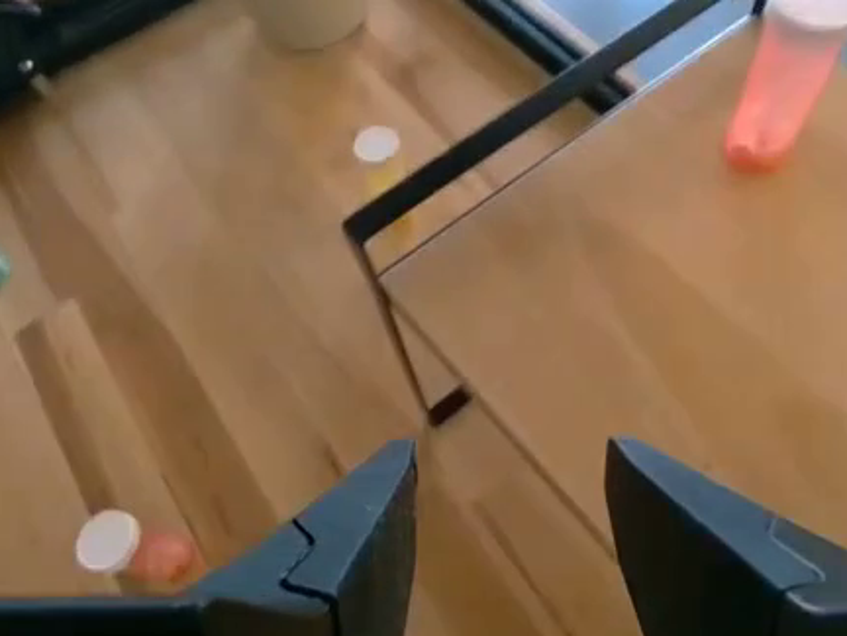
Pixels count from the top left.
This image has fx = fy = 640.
- Does the white cap at pixel (106, 542) have a width larger than 0.01 m?
- Yes.
- What's the camera's distance to the red-pink bottle at pixel (791, 67)?
- Approximately 0.191 m.
